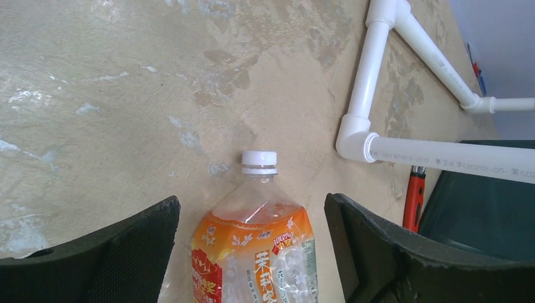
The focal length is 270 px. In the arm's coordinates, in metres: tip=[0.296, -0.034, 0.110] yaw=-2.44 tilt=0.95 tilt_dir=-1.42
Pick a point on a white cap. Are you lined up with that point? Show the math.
White cap: at (255, 158)
Going straight down, the gripper lands at: (190, 174)
Gap right in the image ≈ 0.044 m
Gap up in the image ≈ 0.014 m
Image right, in the arm's axes = (cos(yaw), sin(yaw)) = (cos(-2.44), sin(-2.44)) = (-0.764, -0.645)
Image up, in the arm's axes = (-sin(yaw), cos(yaw)) = (0.645, -0.764)
Move = gap right × image right + gap up × image up = 0.044 × (-0.764, -0.645) + 0.014 × (0.645, -0.764) = (-0.025, -0.039) m
New position = tip + move = (0.296, -0.034) + (-0.025, -0.039) = (0.271, -0.073) m
Length of the move = √((-0.025)² + (-0.039)²) = 0.046 m
Lined up (within 0.02 m)? 0.046 ≥ 0.02, so no
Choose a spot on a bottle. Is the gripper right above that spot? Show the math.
Bottle: at (253, 249)
Going straight down, the gripper lands at: (190, 174)
Gap right in the image ≈ 0.030 m
Gap up in the image ≈ -0.056 m
Image right, in the arm's axes = (cos(yaw), sin(yaw)) = (cos(-2.44), sin(-2.44)) = (-0.764, -0.645)
Image up, in the arm's axes = (-sin(yaw), cos(yaw)) = (0.645, -0.764)
Move = gap right × image right + gap up × image up = 0.030 × (-0.764, -0.645) + (-0.056) × (0.645, -0.764) = (-0.059, 0.023) m
New position = tip + move = (0.296, -0.034) + (-0.059, 0.023) = (0.237, -0.011) m
Length of the move = √((-0.059)² + 0.023²) = 0.063 m
Lined up (within 0.02 m)? 0.063 ≥ 0.02, so no
